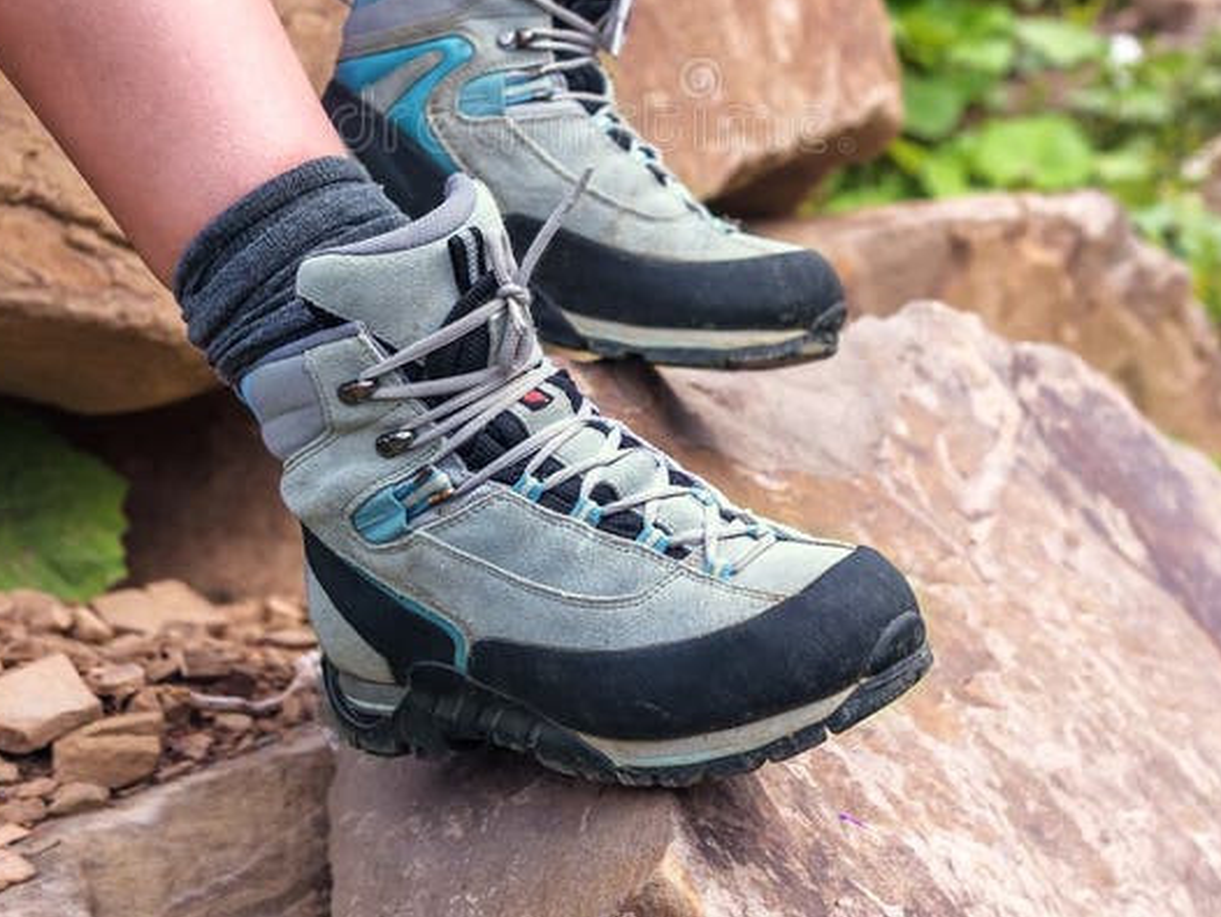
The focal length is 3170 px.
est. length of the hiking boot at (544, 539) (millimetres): 248
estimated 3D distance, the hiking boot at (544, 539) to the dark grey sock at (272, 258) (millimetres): 149
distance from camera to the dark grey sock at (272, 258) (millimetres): 1184
